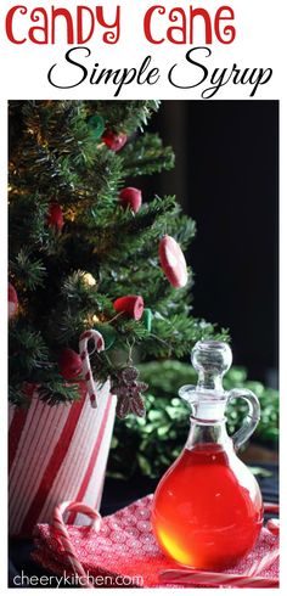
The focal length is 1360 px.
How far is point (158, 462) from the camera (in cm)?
136.3
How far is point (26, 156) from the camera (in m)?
1.123
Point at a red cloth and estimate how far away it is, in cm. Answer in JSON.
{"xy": [127, 549], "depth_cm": 111.9}
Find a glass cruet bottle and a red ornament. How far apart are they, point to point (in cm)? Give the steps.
Glass cruet bottle: pixel (210, 474), depth ≈ 105.1 cm
Red ornament: pixel (173, 262), depth ≈ 109.9 cm
Offset across the image ≈ 16.8 cm
Depth offset = 109.9 - 105.1 = 4.8 cm
Straight-line distance = √(offset across the image² + depth offset²) = √(16.8² + 4.8²) = 17.5 cm
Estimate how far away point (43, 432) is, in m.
1.164
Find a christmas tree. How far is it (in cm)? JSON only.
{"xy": [91, 245], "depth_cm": 116.8}
